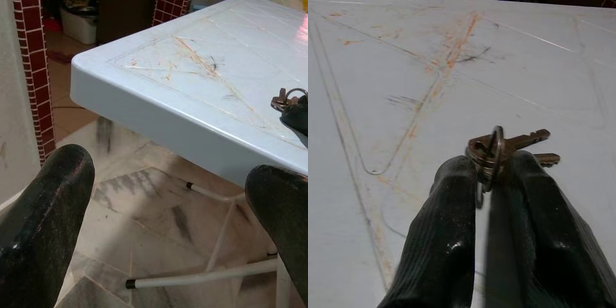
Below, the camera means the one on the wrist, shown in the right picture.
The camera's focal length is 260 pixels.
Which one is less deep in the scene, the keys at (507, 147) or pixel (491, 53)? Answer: It looks like the keys at (507, 147) is nearer.
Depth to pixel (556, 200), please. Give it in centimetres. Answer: I'd say 6.9 cm.
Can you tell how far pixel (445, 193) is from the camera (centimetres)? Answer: Its depth is about 8.0 cm.
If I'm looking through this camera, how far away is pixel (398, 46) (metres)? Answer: The camera is 0.174 m from pixel (398, 46).
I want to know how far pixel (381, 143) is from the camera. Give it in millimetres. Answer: Estimated at 115 mm.
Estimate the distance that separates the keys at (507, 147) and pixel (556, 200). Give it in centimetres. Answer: About 6.6 cm, straight-line.
